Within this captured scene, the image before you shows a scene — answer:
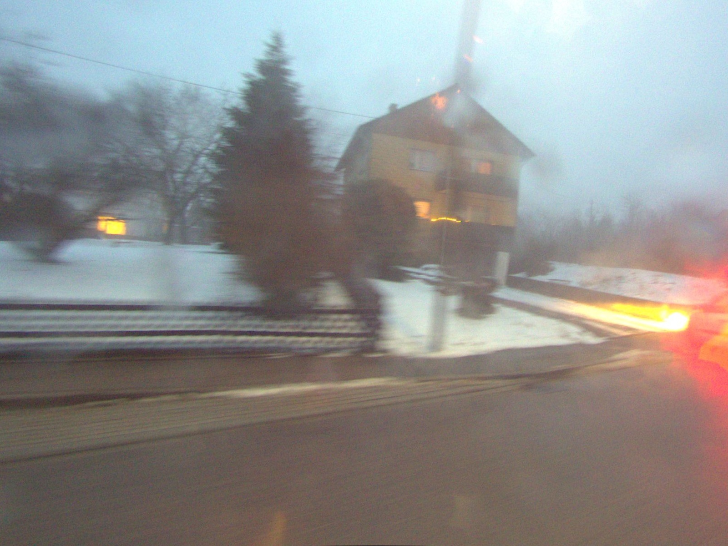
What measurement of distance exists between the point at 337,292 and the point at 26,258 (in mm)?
6978

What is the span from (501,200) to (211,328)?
953 inches

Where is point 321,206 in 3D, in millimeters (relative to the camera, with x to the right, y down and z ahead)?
(-777, -1180, 8329)

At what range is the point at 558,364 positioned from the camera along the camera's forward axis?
7.09 m

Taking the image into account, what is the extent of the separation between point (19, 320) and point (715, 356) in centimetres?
1195

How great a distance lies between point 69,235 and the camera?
1038cm

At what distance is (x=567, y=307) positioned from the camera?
14412 mm

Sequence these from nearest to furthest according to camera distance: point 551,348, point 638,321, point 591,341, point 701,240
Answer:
point 551,348 < point 591,341 < point 638,321 < point 701,240

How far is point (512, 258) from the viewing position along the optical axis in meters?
28.4

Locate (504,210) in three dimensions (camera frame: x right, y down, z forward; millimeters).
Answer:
(8773, -3719, 27686)

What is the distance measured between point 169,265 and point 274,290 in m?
4.13

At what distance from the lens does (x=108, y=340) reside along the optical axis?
628cm

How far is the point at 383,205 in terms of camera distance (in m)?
14.0

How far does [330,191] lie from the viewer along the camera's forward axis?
851cm

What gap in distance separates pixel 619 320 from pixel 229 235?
1115cm

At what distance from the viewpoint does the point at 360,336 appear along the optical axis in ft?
24.1

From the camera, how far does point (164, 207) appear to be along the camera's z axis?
10994 millimetres

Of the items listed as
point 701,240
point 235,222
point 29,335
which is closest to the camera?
point 29,335

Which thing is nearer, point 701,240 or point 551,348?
point 551,348

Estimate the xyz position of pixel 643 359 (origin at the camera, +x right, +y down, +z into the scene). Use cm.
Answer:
(505, 150, 794)

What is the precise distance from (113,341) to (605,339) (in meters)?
9.68

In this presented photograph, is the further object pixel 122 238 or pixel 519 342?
pixel 122 238

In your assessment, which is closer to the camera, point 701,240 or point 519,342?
point 519,342
